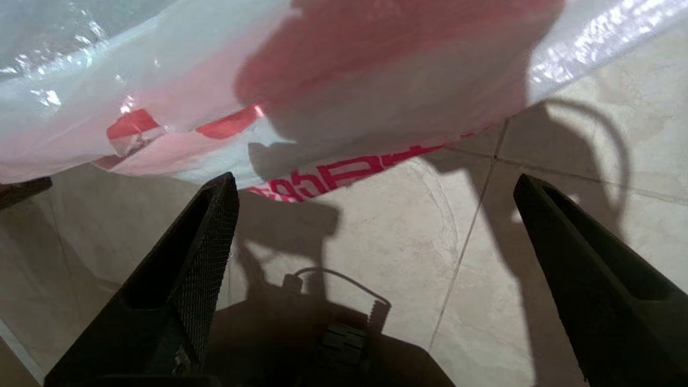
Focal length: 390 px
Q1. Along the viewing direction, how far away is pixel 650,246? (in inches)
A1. Roughly 15.8 inches.

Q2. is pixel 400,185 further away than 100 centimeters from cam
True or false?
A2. false

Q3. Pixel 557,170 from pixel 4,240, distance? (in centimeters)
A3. I get 86.0 centimeters.

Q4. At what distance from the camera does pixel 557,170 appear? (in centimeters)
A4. 39.4 centimeters or so.

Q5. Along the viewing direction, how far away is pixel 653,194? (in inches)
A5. Estimated at 14.9 inches.

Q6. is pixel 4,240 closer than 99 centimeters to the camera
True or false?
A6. true

